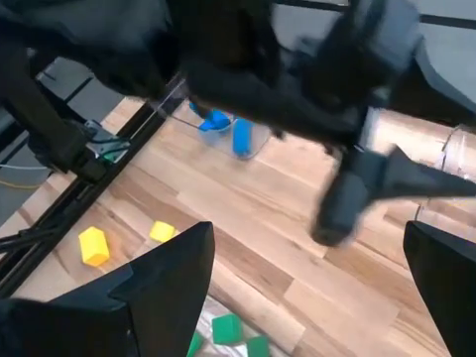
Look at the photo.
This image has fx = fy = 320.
Prompt: If this photo were flipped upside down, would the small yellow block seen at (94, 251) appear above the green block seen at (227, 323)?
a. yes
b. no
Response: b

Prompt: Where, left or right, would the small yellow block seen at (94, 251) be in a top-bottom flipped copy of the picture?
a. right
b. left
Response: b

